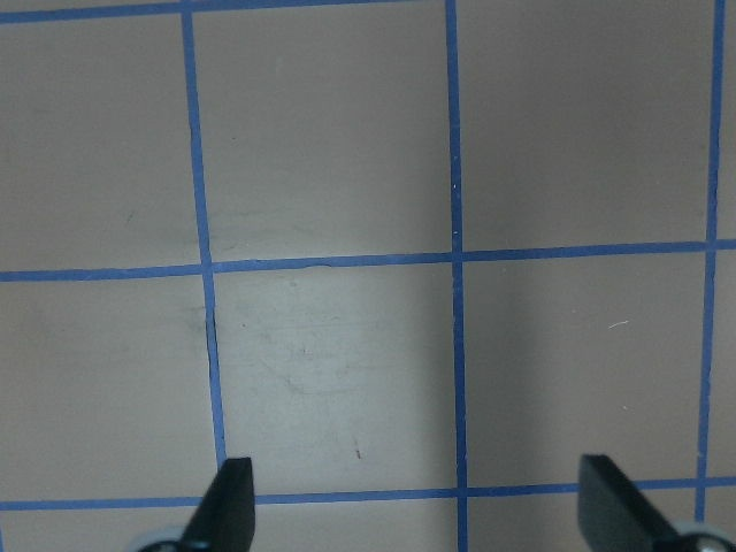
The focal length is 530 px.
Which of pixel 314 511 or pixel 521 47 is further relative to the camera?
pixel 314 511

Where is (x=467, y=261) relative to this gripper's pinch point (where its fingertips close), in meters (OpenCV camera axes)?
(0.079, -0.071, 0.349)

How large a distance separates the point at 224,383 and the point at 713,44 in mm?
560

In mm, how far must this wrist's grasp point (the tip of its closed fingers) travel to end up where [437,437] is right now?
389

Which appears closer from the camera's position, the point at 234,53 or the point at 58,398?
the point at 234,53

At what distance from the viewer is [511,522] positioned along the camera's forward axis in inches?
21.33

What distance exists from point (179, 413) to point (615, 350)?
0.435 meters

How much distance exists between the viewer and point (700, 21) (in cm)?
48.1

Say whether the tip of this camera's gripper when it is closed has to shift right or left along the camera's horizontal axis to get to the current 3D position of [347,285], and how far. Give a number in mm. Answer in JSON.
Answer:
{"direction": "left", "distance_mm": 36}

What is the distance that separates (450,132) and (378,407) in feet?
0.901

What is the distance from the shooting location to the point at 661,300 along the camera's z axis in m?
0.512

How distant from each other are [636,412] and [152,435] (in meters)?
0.483

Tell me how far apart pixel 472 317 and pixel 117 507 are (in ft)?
1.345

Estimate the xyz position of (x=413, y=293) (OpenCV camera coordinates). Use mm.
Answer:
(39, 18, 514)

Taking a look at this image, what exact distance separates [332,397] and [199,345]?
14.1 cm

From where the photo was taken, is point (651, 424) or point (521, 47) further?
point (651, 424)

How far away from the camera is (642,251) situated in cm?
50.7

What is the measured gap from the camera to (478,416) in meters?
0.528

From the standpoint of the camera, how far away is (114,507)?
0.545m

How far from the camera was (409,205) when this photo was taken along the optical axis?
0.504 metres

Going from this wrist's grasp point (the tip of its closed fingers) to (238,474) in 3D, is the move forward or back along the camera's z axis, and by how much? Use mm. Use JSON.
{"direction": "back", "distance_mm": 26}

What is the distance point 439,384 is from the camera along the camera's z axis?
0.525m

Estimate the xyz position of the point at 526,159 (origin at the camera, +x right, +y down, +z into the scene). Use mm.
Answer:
(143, -108, 498)

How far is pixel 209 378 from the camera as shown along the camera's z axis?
52.7cm

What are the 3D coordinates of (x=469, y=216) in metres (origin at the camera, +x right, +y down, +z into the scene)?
(0.092, -0.055, 0.505)
